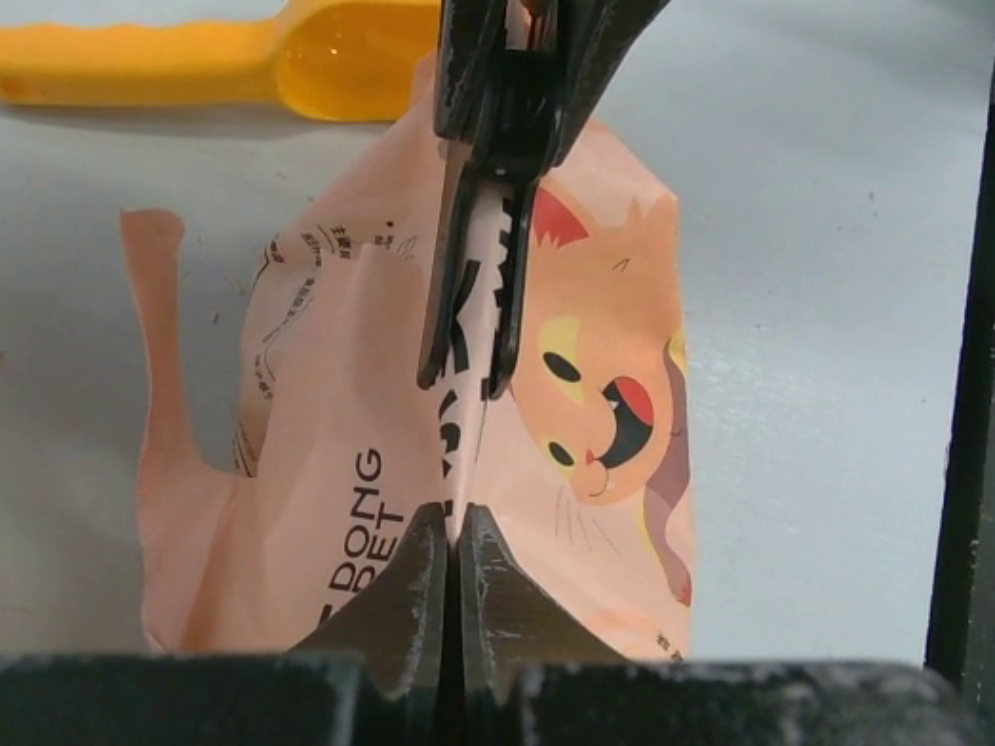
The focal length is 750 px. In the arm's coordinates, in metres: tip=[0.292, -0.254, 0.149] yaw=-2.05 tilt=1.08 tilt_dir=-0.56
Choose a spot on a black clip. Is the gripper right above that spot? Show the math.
Black clip: pixel (514, 101)
Spot straight below the gripper: (453, 509)
Error right in the picture ≈ 0.008 m
Error up in the picture ≈ 0.074 m
Picture right, in the arm's axes = (cos(yaw), sin(yaw)) = (cos(-2.05), sin(-2.05)) = (-0.461, -0.887)
Picture up, in the arm's axes = (-sin(yaw), cos(yaw)) = (0.887, -0.461)
Move = error right × picture right + error up × picture up = 0.008 × (-0.461, -0.887) + 0.074 × (0.887, -0.461) = (0.062, -0.041) m
New position = tip + move = (0.292, -0.254) + (0.062, -0.041) = (0.354, -0.295) m
Length of the move = √(0.062² + (-0.041)²) = 0.074 m
Lined up (within 0.02 m)? 0.074 ≥ 0.02, so no
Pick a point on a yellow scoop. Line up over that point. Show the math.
Yellow scoop: pixel (335, 58)
Spot straight below the gripper: (453, 509)
Error right in the picture ≈ -0.031 m
Error up in the picture ≈ 0.180 m
Picture right, in the arm's axes = (cos(yaw), sin(yaw)) = (cos(-2.05), sin(-2.05)) = (-0.461, -0.887)
Picture up, in the arm's axes = (-sin(yaw), cos(yaw)) = (0.887, -0.461)
Move = error right × picture right + error up × picture up = -0.031 × (-0.461, -0.887) + 0.180 × (0.887, -0.461) = (0.174, -0.055) m
New position = tip + move = (0.292, -0.254) + (0.174, -0.055) = (0.466, -0.309) m
Length of the move = √(0.174² + (-0.055)²) = 0.182 m
Lined up before the move (within 0.02 m)? 0.182 ≥ 0.02, so no
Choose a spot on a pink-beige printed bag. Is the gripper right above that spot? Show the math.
Pink-beige printed bag: pixel (259, 549)
Spot straight below the gripper: (453, 509)
Error right in the picture ≈ -0.042 m
Error up in the picture ≈ -0.007 m
Picture right, in the arm's axes = (cos(yaw), sin(yaw)) = (cos(-2.05), sin(-2.05)) = (-0.461, -0.887)
Picture up, in the arm's axes = (-sin(yaw), cos(yaw)) = (0.887, -0.461)
Move = error right × picture right + error up × picture up = -0.042 × (-0.461, -0.887) + (-0.007) × (0.887, -0.461) = (0.013, 0.040) m
New position = tip + move = (0.292, -0.254) + (0.013, 0.040) = (0.305, -0.214) m
Length of the move = √(0.013² + 0.040²) = 0.042 m
Lined up (within 0.02 m)? 0.042 ≥ 0.02, so no
